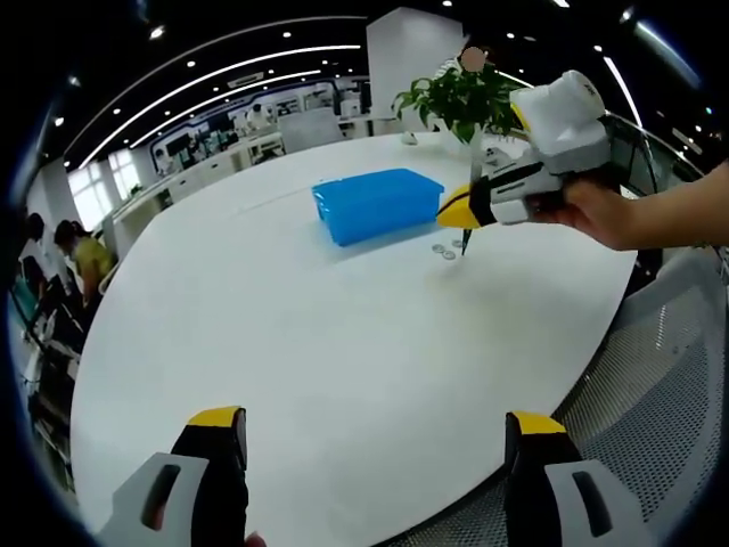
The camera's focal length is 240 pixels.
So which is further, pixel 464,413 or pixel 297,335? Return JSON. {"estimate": "pixel 297,335"}
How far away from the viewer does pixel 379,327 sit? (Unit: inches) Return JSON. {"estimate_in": 8.3}
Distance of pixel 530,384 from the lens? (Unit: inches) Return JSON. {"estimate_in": 6.2}
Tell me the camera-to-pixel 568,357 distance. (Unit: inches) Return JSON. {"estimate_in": 6.5}
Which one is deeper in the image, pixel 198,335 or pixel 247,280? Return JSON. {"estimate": "pixel 247,280"}
